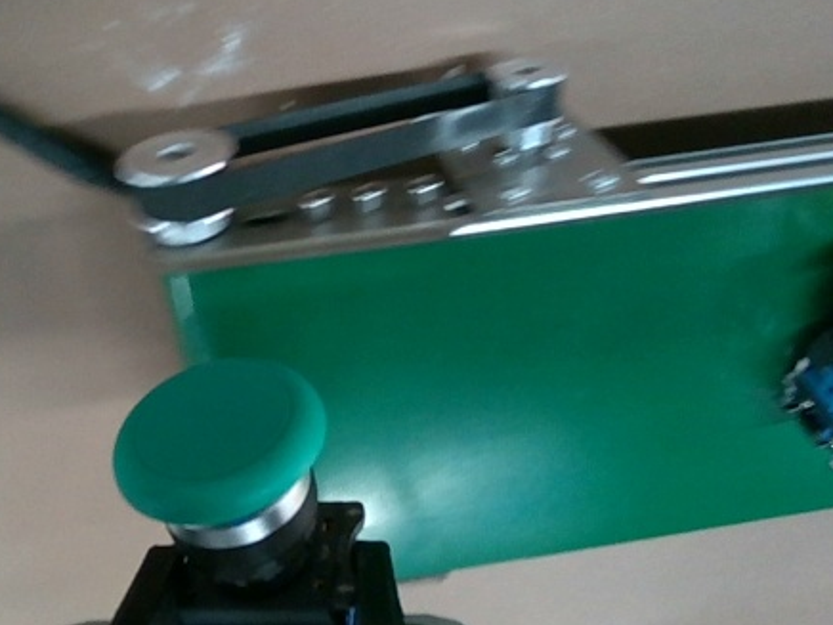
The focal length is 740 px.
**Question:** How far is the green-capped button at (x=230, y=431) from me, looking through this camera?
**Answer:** 13.2 cm.

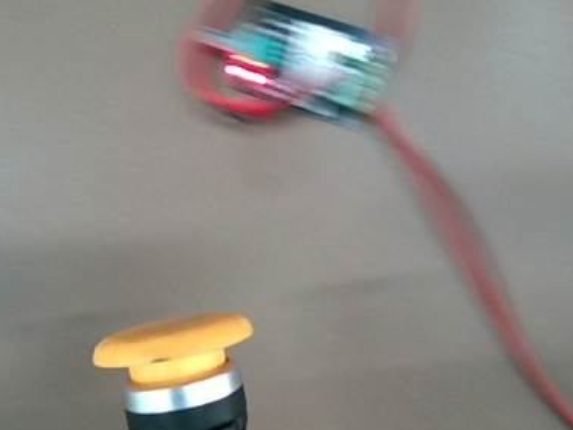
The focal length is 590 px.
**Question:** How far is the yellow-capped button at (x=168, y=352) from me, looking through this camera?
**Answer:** 13.1 cm.

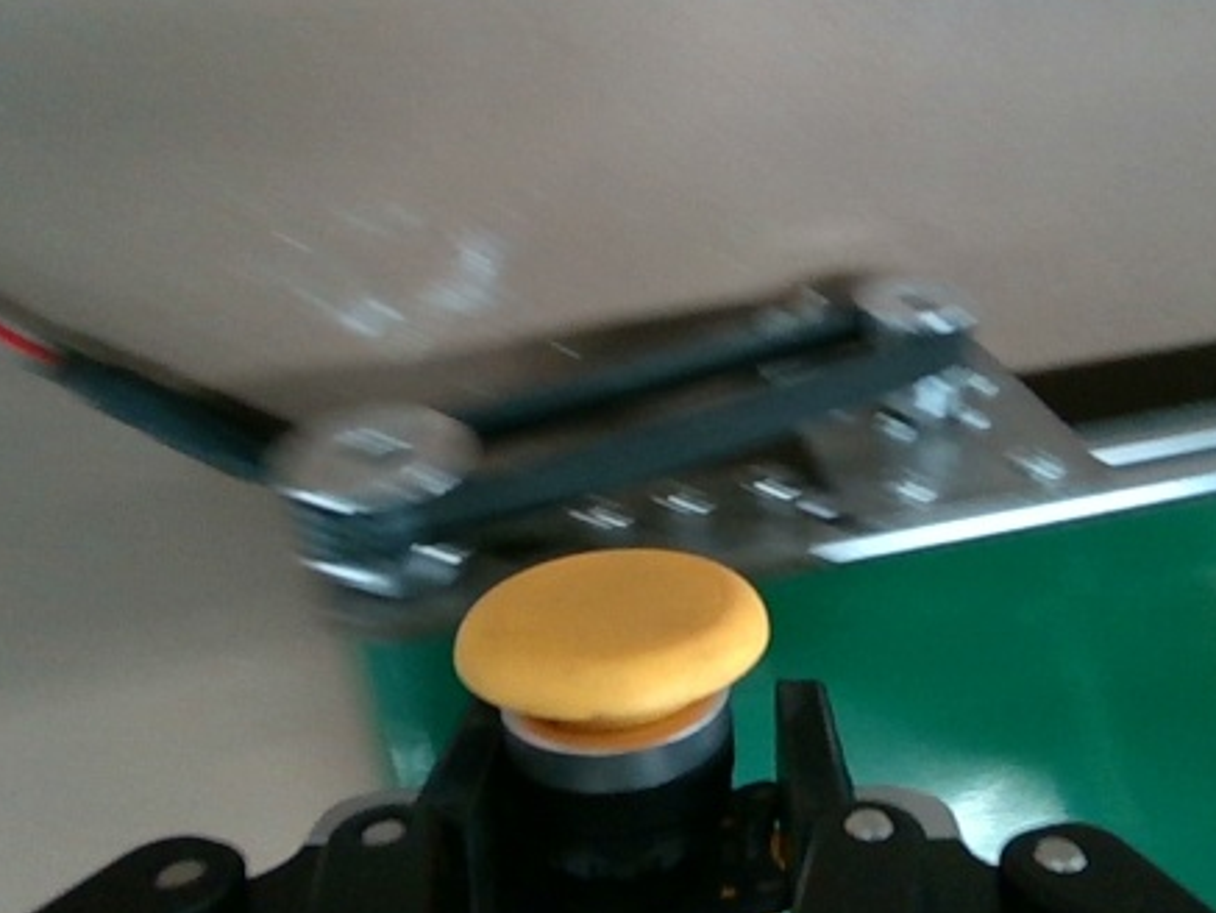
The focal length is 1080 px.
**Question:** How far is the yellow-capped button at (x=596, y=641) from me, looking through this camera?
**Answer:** 12.9 cm.

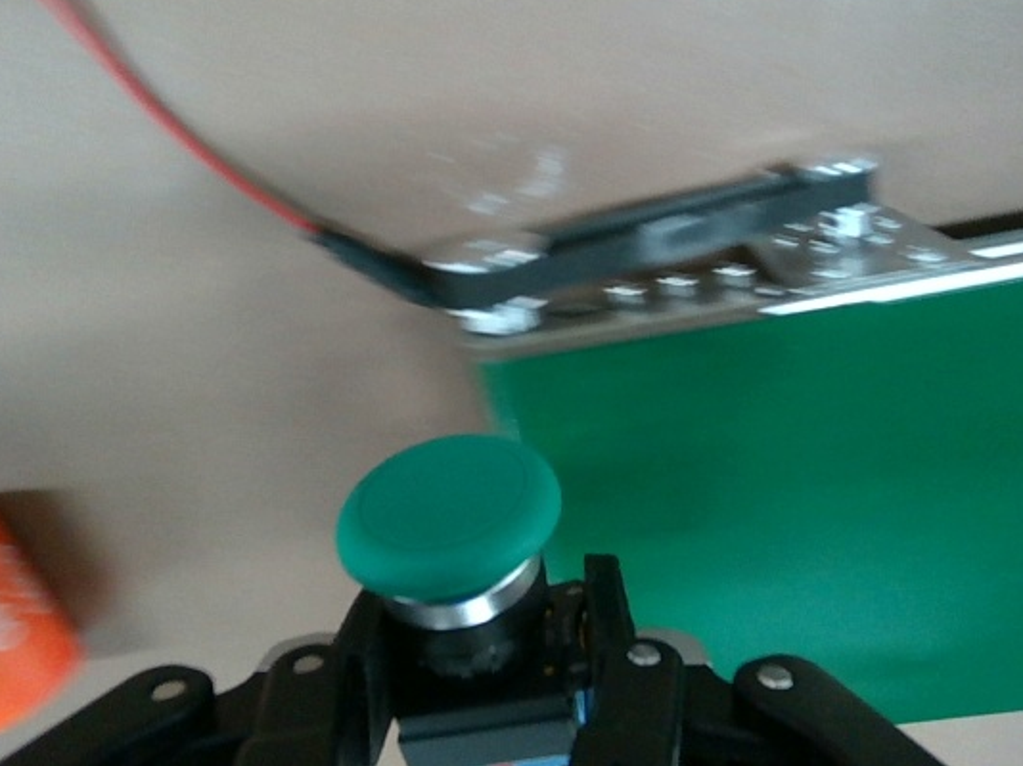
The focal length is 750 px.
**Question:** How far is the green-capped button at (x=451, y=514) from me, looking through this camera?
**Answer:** 13.1 cm.

